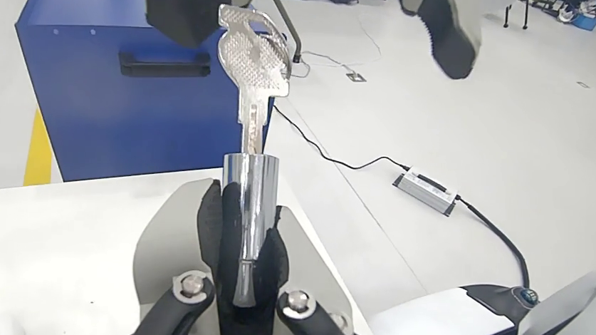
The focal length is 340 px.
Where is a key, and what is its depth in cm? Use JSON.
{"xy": [256, 60], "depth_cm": 11.7}
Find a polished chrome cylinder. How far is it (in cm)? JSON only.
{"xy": [256, 173], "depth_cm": 10.9}
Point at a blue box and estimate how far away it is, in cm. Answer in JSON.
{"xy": [127, 100], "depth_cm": 56.5}
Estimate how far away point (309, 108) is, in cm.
217.7
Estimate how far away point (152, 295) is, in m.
0.092
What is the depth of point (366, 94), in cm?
243.2
